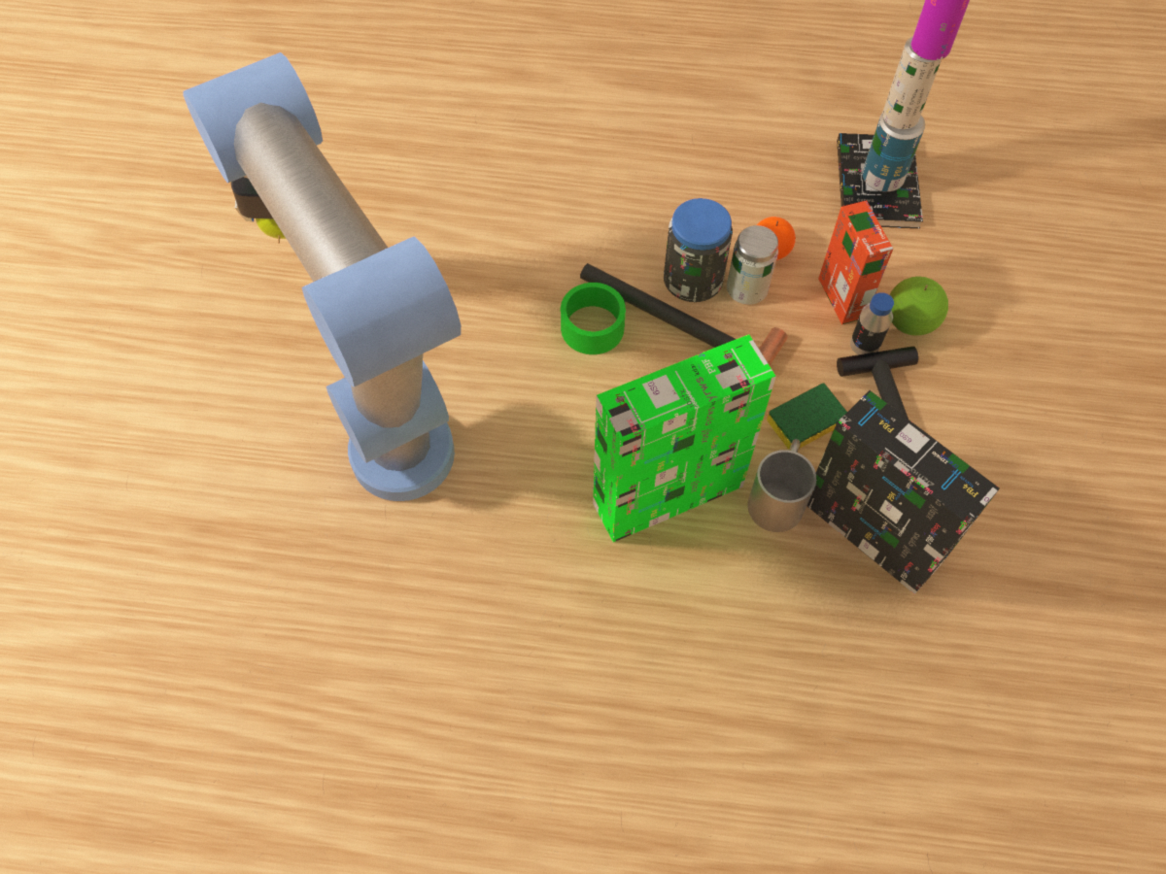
the hammer seen at <678, 316> depth (from camera) (m) = 1.6
measured depth of the box seen at <854, 261> (m) = 1.5
depth reading for the can seen at <909, 89> (m) = 1.5
point <938, 453>/point <283, 394> closer to camera = point <938, 453>
point <788, 236> camera range (m) = 1.6
lens-to-point <936, 543> distance (m) = 1.3
point <609, 427> distance from lens (m) = 1.2
